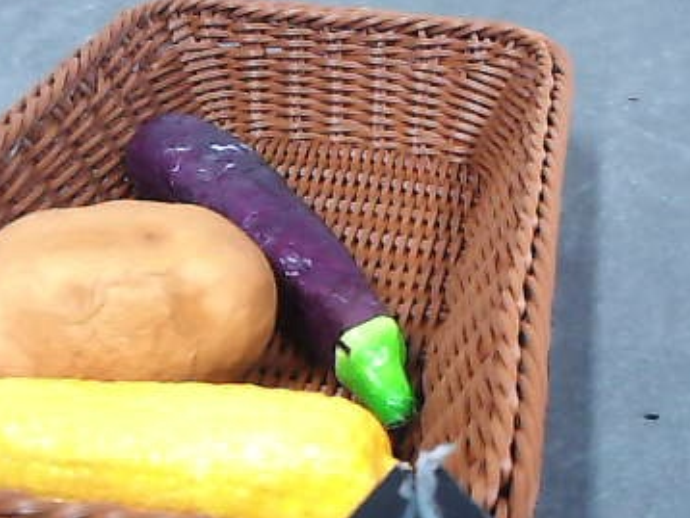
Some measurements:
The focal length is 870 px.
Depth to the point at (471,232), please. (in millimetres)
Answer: 333 mm
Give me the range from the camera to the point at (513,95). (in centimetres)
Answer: 36.3 cm
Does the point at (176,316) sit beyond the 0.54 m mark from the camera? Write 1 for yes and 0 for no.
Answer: 0
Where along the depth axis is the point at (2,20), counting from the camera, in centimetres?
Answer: 55.0 cm
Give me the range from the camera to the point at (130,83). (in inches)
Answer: 14.9 in
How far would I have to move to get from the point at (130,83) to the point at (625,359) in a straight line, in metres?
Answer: 0.231 m
